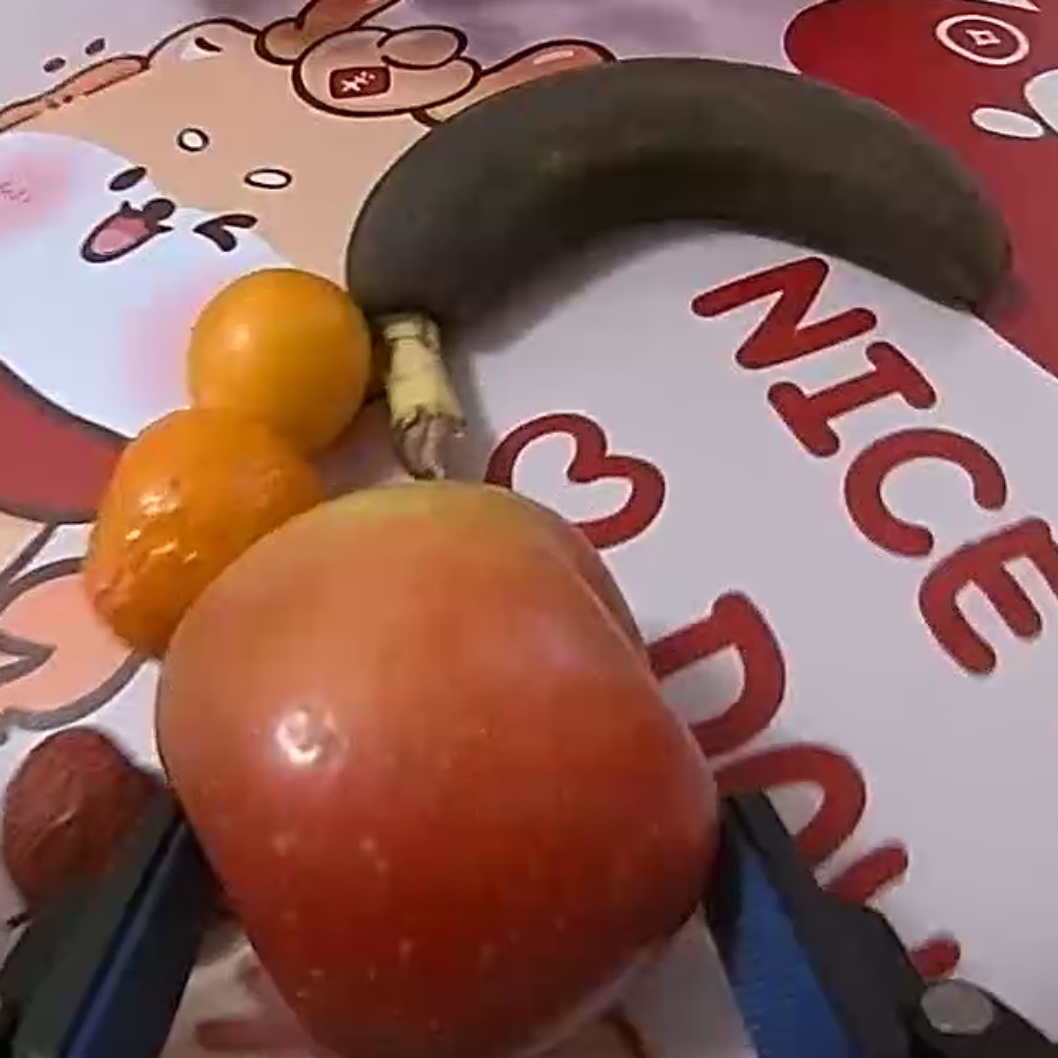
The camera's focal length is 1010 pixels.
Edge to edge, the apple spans 5.0 centimeters.
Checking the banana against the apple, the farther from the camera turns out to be the banana.
